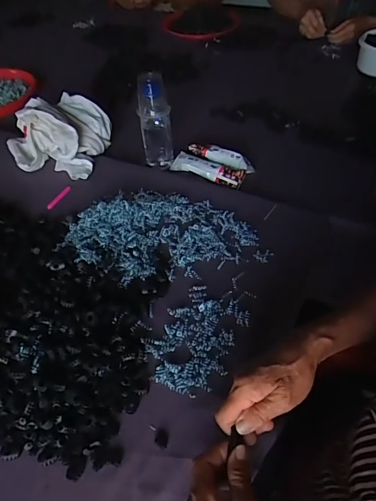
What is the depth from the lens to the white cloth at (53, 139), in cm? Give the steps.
Edge pixels: (6, 141), (110, 141)
Real size parallel to the image plane ≈ 21.7 cm
Apparent size = 110 - 6 = 104 px
Focal length ≈ 380 px
Depth = focal length × real size / apparent size = 380 × 21.7 / 104 = 79.3 cm
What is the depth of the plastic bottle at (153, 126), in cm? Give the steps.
Edge pixels: (150, 71), (158, 167)
Real size parallel to the image plane ≈ 18.8 cm
Apparent size = √((158 - 150)² + (167 - 71)²) = 96 px
Depth = focal length × real size / apparent size = 380 × 18.8 / 96 = 74.4 cm
